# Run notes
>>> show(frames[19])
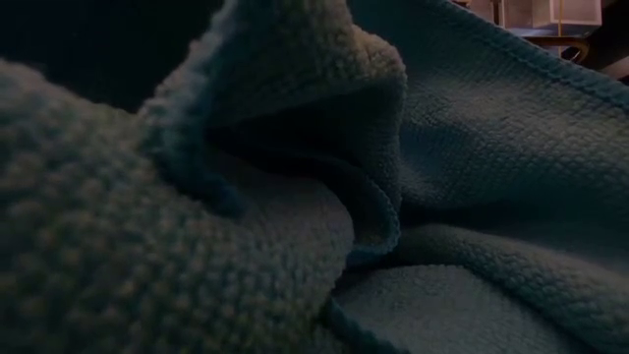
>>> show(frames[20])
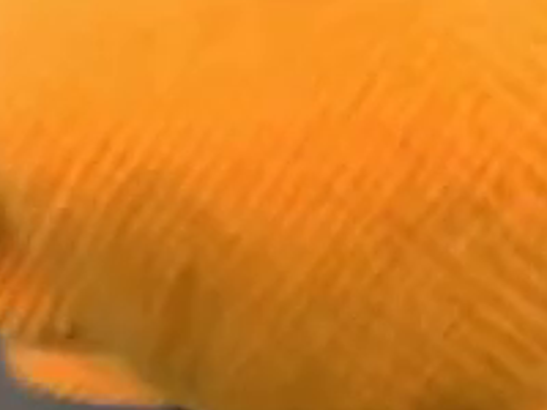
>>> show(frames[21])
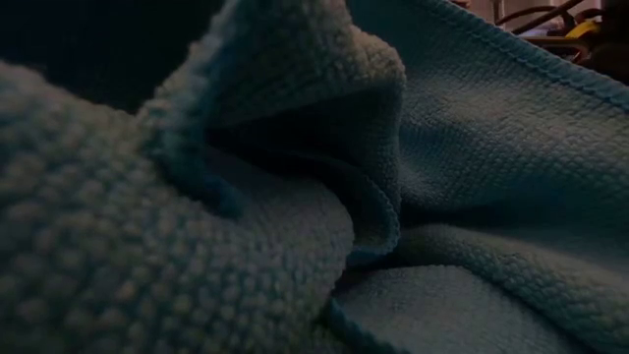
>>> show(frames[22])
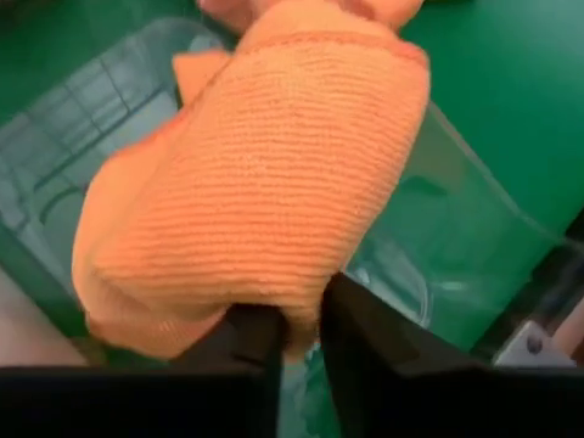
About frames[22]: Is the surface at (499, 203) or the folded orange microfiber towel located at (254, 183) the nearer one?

the folded orange microfiber towel located at (254, 183)

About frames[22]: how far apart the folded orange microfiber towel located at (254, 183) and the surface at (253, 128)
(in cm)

1.4 cm

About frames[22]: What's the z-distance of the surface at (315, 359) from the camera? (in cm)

21.0 cm

